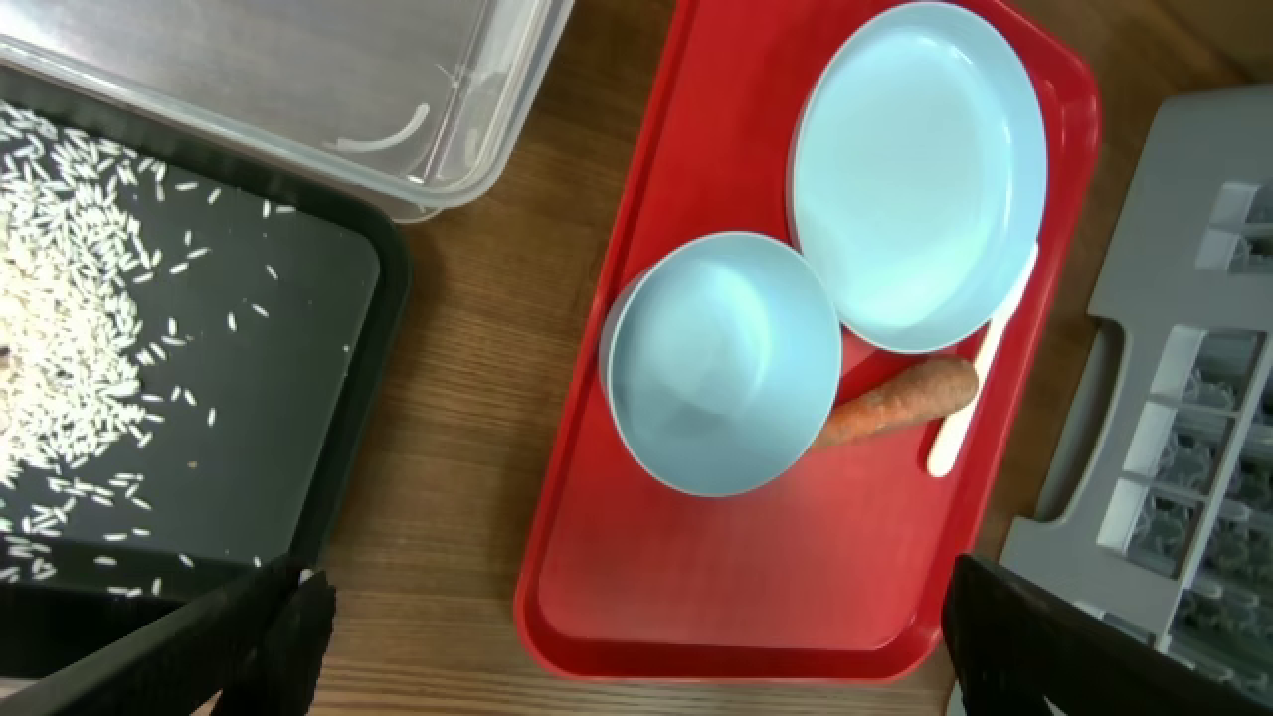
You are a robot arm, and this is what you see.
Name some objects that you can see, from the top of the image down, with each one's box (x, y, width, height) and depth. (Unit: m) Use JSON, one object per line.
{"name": "red tray", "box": [515, 0, 585, 682], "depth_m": 0.397}
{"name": "clear plastic container", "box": [0, 0, 573, 221], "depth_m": 0.261}
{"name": "light blue bowl", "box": [788, 2, 260, 352], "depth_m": 0.366}
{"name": "black tray", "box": [0, 66, 412, 612], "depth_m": 0.258}
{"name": "gray dish rack", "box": [1000, 86, 273, 620], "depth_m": 0.398}
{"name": "light blue bowl", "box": [599, 233, 242, 264], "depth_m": 0.334}
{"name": "carrot", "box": [814, 356, 165, 92], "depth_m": 0.361}

